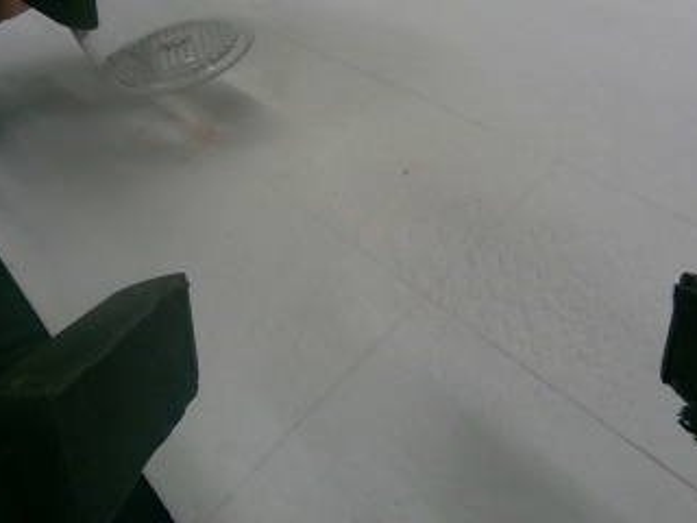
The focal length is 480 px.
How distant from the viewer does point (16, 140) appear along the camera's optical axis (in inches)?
11.33

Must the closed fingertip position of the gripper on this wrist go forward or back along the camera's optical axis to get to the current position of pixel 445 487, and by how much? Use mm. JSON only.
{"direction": "forward", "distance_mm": 29}

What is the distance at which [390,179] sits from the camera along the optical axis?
0.220 m

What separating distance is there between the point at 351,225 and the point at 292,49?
0.515ft

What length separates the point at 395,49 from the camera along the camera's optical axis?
286 mm

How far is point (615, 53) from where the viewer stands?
251 mm

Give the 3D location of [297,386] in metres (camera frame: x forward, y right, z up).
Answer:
(0.169, -0.018, -0.044)

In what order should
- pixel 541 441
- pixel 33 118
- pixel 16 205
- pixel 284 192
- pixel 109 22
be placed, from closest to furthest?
pixel 541 441, pixel 284 192, pixel 16 205, pixel 33 118, pixel 109 22

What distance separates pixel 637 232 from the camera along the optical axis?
181 millimetres

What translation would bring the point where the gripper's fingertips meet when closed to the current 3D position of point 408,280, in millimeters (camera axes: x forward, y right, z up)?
(75, 6, -1)

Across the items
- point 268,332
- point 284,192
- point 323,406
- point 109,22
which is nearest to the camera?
point 323,406

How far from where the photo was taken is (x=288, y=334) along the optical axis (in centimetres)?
18.1

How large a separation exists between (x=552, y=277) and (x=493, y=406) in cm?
5.6

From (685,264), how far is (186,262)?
201 mm

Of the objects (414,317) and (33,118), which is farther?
(33,118)

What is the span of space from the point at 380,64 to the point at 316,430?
212mm

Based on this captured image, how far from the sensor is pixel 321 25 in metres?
0.315

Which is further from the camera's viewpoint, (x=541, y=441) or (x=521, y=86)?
(x=521, y=86)

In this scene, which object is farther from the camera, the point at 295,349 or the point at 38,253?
the point at 38,253

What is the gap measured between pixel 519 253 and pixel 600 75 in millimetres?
130

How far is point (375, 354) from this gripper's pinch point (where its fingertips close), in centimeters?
6.5

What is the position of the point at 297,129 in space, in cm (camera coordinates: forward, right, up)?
(25.4, -2.7, 7.0)

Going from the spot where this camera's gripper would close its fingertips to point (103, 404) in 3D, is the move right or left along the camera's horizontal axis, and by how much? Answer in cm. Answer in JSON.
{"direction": "left", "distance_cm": 4.9}

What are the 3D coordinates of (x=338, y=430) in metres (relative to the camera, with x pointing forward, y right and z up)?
(0.157, -0.003, -0.056)

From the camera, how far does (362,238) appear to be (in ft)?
0.664

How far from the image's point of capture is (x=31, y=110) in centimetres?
30.5

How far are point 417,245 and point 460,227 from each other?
20 millimetres
